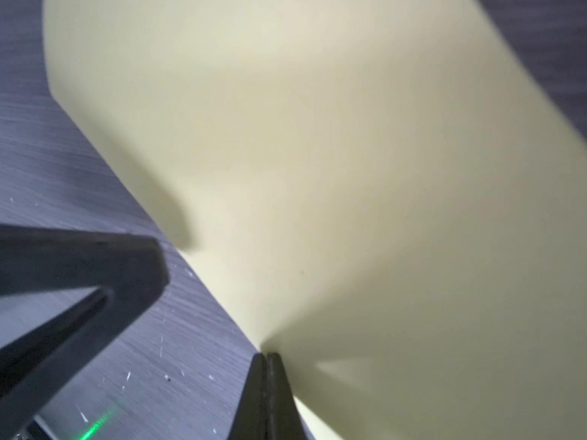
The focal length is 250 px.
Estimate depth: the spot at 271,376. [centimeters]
8.1 cm.
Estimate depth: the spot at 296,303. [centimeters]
8.3 cm.
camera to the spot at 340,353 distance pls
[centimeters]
8.1 cm.
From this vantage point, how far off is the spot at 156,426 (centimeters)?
15.3 cm.
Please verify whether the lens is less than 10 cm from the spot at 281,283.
Yes.
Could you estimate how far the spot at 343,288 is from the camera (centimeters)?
7.5 cm.
